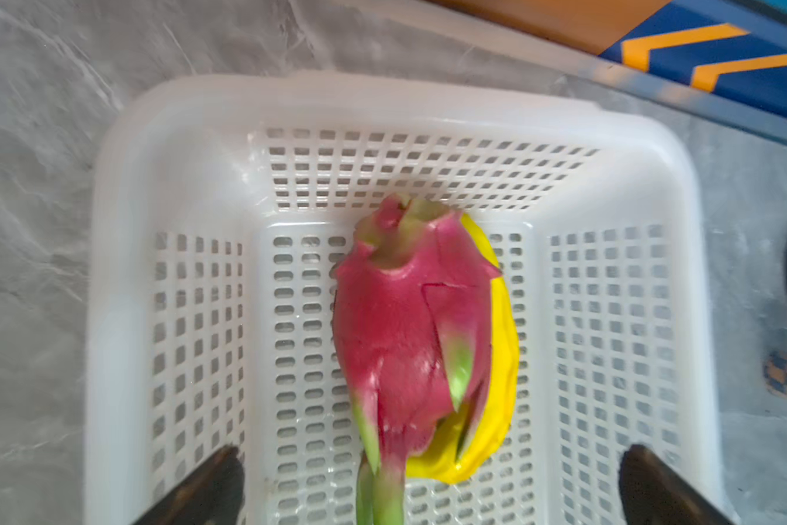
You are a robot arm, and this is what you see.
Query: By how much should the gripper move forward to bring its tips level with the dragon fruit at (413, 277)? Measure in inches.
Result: 3.5 in
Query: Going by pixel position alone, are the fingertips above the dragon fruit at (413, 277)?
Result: no
